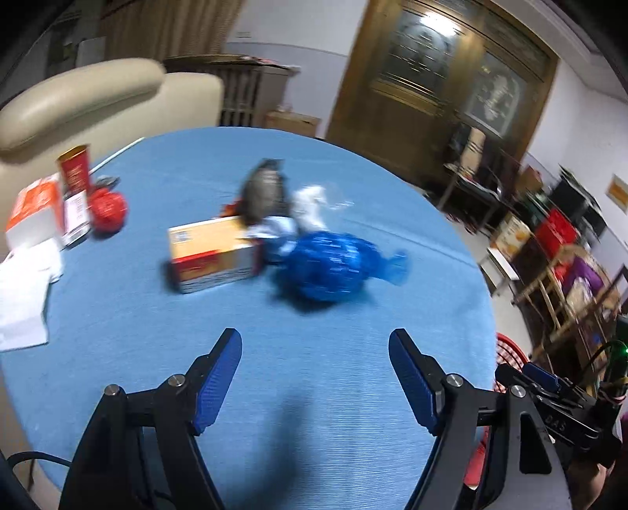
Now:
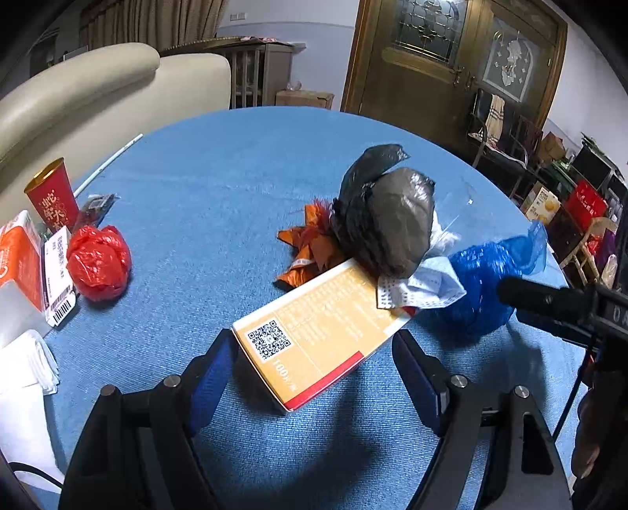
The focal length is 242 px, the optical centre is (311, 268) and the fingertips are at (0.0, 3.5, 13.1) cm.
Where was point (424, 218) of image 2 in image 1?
[268, 192]
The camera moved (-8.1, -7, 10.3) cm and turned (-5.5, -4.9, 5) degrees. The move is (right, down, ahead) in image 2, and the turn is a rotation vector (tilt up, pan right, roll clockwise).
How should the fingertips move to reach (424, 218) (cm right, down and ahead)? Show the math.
In image 1: (268, 192)
Lens distortion: too large to triangulate
Estimated depth ≈ 11.3 cm
Right of the camera ≈ 5.8 cm
Down from the camera ≈ -2.6 cm
From the fingertips = (right, down, depth) - fingertips = (5.8, -2.6, 11.3) - (0.0, 3.5, 13.1) = (5.8, -6.1, -1.8) cm
Would closing now pinch that exact spot? no
